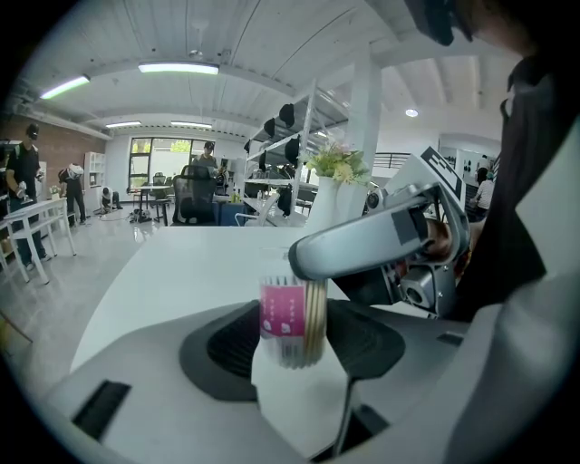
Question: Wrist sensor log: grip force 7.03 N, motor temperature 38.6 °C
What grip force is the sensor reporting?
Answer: The reported grip force is 7.03 N.

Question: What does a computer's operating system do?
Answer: It manages the computer's hardware and lets other programs run on it.

Question: The surface at (244, 120) or the surface at (246, 299): which one is farther away from the camera?
Answer: Comparing the surface at (246, 299) and the surface at (244, 120), the more distant object is the surface at (244, 120).

Question: how much farther is the surface at (243, 218) compared to the surface at (325, 130)
Use metres.
Answer: With the surface at (325, 130) set to zero depth, the surface at (243, 218) sits at 0.703 meters.

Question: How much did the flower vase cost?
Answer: I can't tell the vase's price from a photo.

Question: Find the depth of the white tabletop at pixel (173, 273). Use metres.
Answer: The distance between the lens and the white tabletop at pixel (173, 273) is 0.217 meters.

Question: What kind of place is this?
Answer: It looks like a bright, open indoor workspace with white tables, shelves and several people around.

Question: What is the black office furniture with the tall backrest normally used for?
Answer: Sitting on

